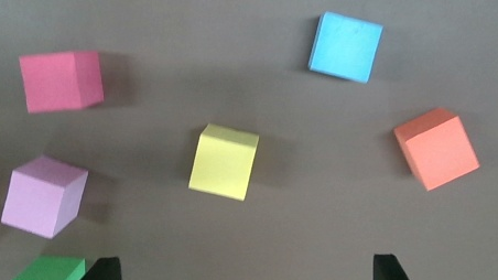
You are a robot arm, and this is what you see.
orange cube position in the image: column 436, row 148
